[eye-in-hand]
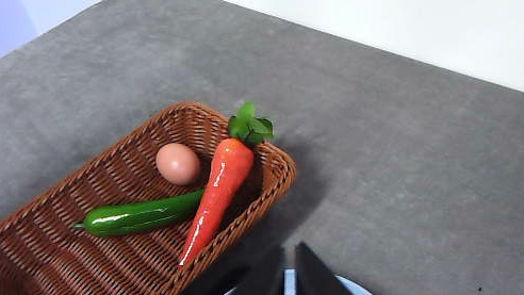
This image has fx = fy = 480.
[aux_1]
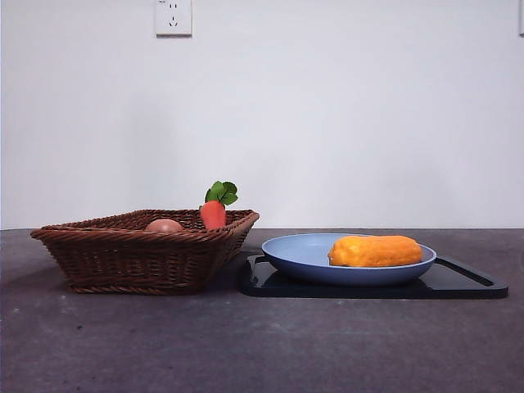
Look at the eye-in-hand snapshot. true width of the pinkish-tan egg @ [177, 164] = 50 millimeters.
